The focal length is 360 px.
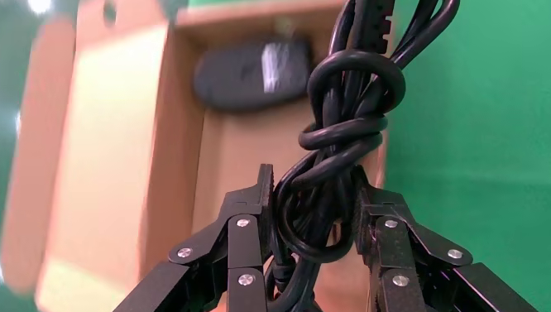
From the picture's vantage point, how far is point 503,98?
0.24 metres

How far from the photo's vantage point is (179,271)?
10.0 cm

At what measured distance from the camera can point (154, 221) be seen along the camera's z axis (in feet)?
0.95

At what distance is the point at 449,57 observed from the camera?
265 millimetres

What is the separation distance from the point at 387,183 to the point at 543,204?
0.10 m

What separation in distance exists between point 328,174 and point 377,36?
0.177ft

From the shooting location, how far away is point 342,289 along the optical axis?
262 mm

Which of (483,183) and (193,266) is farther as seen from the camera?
(483,183)

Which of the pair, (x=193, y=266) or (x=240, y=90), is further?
(x=240, y=90)

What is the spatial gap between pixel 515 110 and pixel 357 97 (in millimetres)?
169

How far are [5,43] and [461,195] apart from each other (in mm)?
565

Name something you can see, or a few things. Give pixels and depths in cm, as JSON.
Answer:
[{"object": "box", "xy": [187, 137], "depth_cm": 31.8}]

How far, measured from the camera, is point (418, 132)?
0.861 ft

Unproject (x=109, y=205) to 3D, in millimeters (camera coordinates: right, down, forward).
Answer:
(-138, 42, 304)

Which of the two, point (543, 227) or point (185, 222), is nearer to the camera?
point (543, 227)

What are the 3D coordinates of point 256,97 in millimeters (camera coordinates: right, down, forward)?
(-15, -47, 296)

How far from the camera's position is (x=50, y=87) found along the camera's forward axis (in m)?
0.39

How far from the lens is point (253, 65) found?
0.30 m
